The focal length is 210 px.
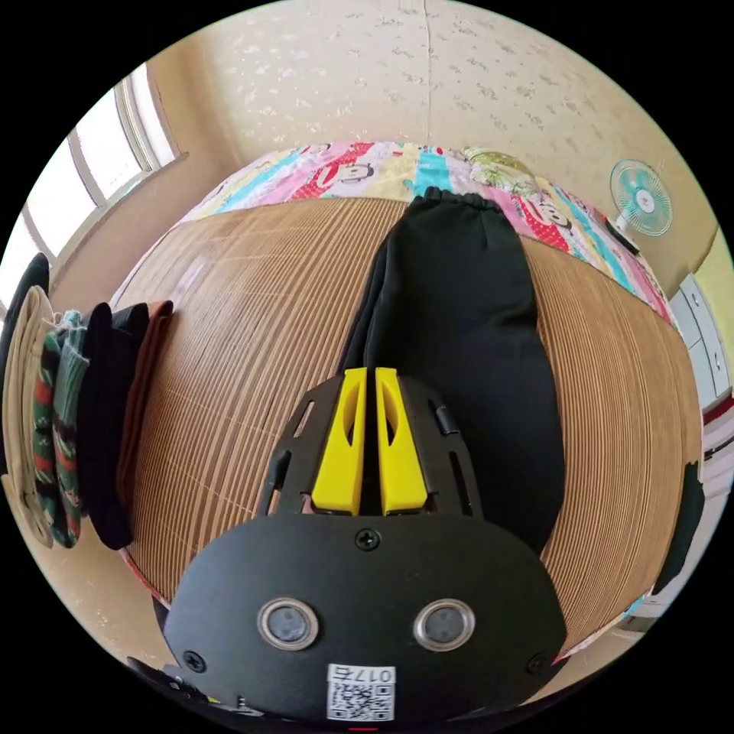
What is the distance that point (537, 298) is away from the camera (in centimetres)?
27.3

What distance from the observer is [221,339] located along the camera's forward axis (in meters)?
0.284

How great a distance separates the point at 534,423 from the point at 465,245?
274 mm

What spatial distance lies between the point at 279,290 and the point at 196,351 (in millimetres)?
170

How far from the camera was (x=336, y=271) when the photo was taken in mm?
312

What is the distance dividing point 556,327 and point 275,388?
41.4cm

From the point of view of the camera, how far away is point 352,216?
37.4cm

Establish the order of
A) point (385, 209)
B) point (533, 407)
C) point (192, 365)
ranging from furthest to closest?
point (385, 209) > point (192, 365) > point (533, 407)

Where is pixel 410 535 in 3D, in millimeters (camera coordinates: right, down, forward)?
(11, 41, 45)

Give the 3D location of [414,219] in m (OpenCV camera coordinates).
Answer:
(0.079, -0.263, 0.300)

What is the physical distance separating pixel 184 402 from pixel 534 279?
606mm

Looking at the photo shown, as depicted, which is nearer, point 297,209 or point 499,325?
point 499,325

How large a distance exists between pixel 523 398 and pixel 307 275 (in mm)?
344

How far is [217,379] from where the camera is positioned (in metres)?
0.260

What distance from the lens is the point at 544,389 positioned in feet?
0.655

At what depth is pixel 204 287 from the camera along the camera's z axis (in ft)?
1.132

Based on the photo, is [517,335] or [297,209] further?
[297,209]

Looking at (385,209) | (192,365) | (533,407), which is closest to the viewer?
(533,407)

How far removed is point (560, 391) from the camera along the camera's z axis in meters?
0.216

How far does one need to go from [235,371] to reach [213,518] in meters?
0.197

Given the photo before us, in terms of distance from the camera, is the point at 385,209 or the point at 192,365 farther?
the point at 385,209

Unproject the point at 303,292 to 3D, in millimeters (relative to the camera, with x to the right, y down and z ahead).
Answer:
(-96, -125, 300)

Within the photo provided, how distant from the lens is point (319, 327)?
27.4cm
